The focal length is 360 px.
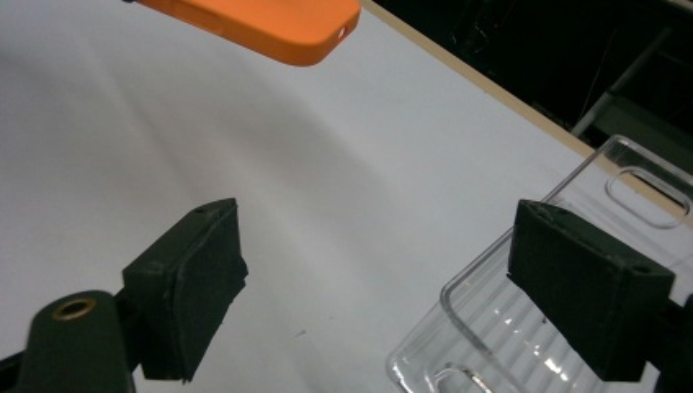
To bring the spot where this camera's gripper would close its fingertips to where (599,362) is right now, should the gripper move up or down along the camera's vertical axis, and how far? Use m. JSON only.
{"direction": "down", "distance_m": 0.026}

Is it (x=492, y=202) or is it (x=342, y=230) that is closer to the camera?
(x=342, y=230)

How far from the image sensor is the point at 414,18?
1641 millimetres

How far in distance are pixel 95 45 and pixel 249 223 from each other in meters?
0.23

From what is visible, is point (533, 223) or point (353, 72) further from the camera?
point (353, 72)

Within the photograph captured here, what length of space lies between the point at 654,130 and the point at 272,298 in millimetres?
1670

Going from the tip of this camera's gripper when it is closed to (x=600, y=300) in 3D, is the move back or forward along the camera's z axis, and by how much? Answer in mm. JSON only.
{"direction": "back", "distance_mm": 44}

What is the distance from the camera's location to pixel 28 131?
0.23 metres

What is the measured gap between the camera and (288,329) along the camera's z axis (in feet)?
0.61

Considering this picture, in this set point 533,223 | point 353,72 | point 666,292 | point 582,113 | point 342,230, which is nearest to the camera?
point 666,292

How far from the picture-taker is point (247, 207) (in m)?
0.23

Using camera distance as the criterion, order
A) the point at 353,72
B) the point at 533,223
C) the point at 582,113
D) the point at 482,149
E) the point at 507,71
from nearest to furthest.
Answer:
the point at 533,223 < the point at 482,149 < the point at 353,72 < the point at 582,113 < the point at 507,71

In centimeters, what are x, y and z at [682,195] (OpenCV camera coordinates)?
(25.7, 0.0, 26.9)

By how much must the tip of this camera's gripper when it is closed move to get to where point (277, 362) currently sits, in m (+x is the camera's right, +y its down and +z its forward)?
(-0.043, 0.075, 0.061)

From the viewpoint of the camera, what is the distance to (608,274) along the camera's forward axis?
0.217 ft

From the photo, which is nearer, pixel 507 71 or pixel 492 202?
pixel 492 202

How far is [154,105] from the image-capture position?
0.909 feet

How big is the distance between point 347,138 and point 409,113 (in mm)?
93

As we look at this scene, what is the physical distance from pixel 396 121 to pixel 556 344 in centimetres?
22.7

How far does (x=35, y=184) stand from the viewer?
205 millimetres

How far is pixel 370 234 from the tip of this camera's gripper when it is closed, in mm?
133

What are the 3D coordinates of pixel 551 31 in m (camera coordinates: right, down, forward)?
(0.902, -0.717, 1.544)

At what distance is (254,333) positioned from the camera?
0.592 ft

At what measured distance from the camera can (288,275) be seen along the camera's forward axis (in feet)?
0.68

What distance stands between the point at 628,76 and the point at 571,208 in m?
1.37

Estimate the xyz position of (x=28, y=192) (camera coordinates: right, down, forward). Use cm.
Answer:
(-18.0, -0.2, 20.0)

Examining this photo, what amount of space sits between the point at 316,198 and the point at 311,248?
1.68 inches
